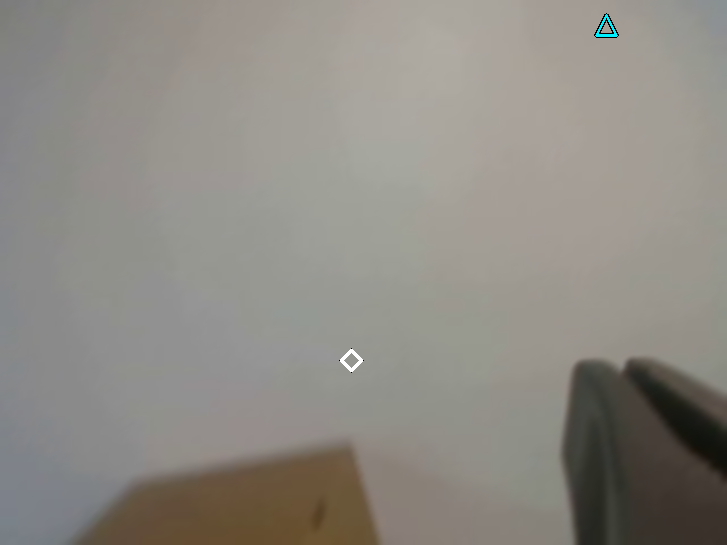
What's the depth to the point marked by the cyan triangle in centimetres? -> About 65.5 cm
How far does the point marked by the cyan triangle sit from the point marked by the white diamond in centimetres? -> About 41.3 cm
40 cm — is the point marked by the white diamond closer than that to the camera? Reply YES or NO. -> NO
